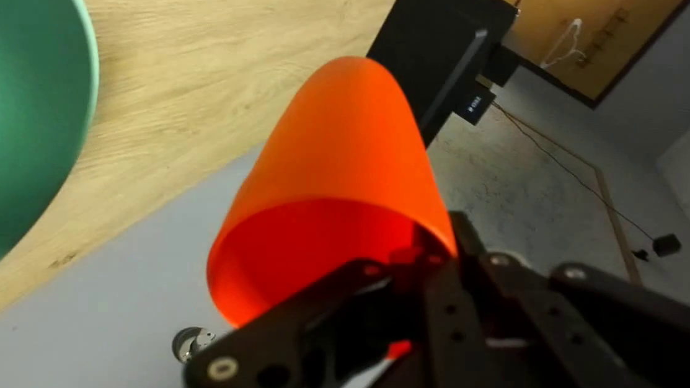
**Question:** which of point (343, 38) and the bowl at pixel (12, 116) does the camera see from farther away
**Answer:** Point (343, 38) sits farther back.

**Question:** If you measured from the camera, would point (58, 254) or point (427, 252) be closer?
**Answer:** Point (427, 252) is closer to the camera.

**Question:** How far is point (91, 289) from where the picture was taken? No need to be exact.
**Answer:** Roughly 399mm.

